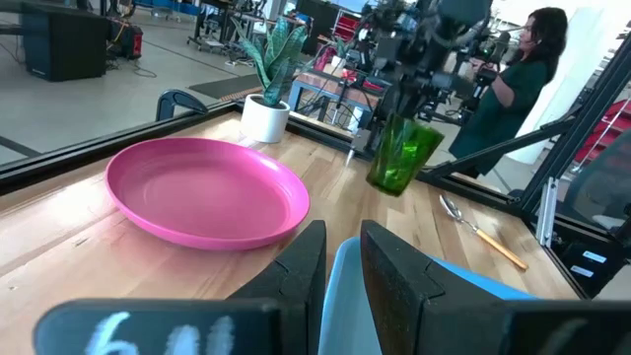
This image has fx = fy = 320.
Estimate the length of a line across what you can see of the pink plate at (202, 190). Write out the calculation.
Physical size: about 23.7 cm
Edges: (106, 180), (308, 208)
Apparent size = sqrt((308 - 106)^2 + (208 - 180)^2) = 204 px
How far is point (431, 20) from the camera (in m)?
0.43
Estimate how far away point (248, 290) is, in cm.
6.2
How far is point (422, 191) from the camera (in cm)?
69.7
